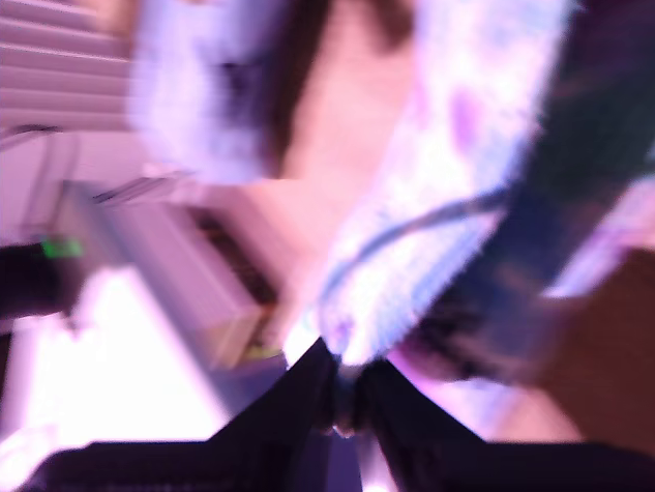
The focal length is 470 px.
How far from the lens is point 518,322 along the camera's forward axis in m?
0.13

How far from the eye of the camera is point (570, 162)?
0.374 ft

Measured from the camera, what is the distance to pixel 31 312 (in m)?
0.38

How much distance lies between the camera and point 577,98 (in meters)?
0.11

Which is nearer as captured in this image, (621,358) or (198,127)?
(621,358)

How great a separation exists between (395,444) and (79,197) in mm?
385

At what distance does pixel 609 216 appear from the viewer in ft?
0.37

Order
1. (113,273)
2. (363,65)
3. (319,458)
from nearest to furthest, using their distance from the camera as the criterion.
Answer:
(319,458) < (363,65) < (113,273)

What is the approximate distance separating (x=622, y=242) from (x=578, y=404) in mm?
55

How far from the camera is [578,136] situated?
4.40 inches

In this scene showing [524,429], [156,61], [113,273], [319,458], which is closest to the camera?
[319,458]

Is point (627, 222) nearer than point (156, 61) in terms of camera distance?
Yes

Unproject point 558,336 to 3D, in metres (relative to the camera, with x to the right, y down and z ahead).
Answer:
(0.064, 0.025, 0.130)

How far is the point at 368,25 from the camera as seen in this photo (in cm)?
17.1

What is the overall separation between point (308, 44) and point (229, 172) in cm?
6.3

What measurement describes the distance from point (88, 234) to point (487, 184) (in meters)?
0.36

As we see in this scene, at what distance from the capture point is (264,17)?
16.3 centimetres

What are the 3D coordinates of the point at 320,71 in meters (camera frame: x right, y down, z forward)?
(-0.003, -0.071, 0.191)

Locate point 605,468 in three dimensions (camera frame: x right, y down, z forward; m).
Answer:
(0.032, 0.025, 0.052)

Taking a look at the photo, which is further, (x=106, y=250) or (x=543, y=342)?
(x=106, y=250)

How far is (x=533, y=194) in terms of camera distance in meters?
0.12

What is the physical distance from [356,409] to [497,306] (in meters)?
0.05

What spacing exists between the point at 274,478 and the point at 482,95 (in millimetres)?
93
